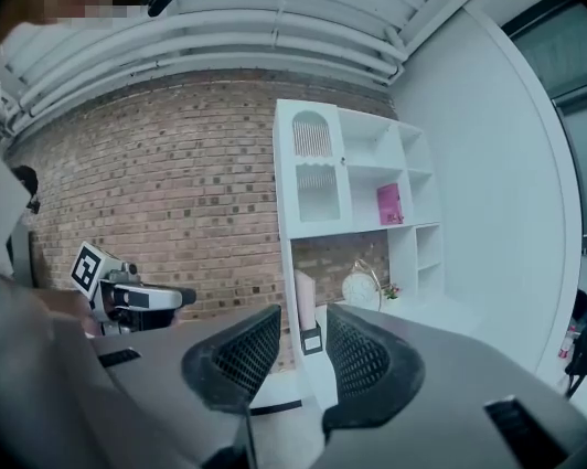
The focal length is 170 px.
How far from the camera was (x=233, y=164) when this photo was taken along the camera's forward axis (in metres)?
0.924

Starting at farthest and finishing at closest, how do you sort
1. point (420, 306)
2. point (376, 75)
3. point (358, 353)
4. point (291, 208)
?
point (376, 75)
point (420, 306)
point (291, 208)
point (358, 353)

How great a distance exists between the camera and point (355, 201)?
993 millimetres

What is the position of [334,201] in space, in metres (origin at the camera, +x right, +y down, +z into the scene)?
(0.182, -0.146, 0.708)

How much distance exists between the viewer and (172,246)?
0.855 metres

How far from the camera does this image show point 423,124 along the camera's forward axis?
939 mm

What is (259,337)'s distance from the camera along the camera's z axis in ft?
0.275

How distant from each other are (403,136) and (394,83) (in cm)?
85.4

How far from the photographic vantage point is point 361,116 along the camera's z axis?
2.496 ft

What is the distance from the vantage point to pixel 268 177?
0.967 m

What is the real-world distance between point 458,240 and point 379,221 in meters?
0.569

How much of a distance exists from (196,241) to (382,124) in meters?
1.310

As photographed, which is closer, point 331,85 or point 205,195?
point 205,195

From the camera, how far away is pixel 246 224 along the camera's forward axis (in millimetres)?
942

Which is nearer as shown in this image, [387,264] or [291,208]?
[291,208]

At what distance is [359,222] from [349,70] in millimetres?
1255

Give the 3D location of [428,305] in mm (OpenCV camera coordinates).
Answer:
(887, 490, 876)

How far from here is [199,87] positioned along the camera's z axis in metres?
0.859

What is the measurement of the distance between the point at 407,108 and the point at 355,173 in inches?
40.67

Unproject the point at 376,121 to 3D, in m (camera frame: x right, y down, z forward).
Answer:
(0.496, -0.674, 0.802)

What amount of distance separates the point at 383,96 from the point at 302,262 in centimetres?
173.2

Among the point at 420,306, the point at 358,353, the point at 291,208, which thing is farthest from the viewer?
the point at 420,306

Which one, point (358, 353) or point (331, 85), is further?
point (331, 85)
